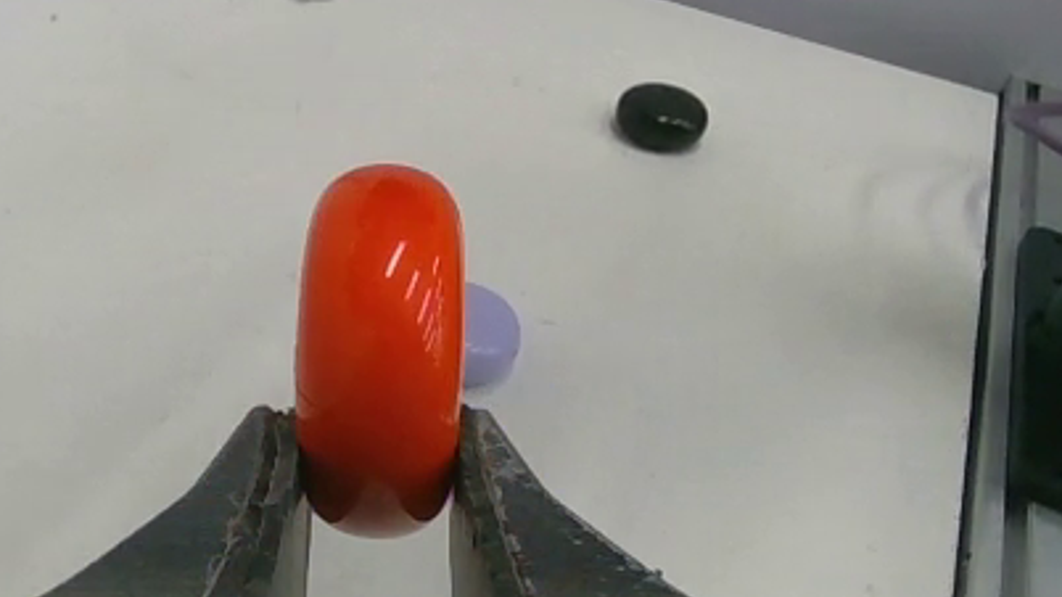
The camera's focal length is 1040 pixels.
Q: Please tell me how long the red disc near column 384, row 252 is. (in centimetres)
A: Estimated 4.6 cm.
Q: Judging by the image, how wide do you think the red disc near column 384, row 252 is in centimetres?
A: 2.0 cm, roughly.
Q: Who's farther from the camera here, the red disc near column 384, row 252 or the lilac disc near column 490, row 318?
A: I think the lilac disc.
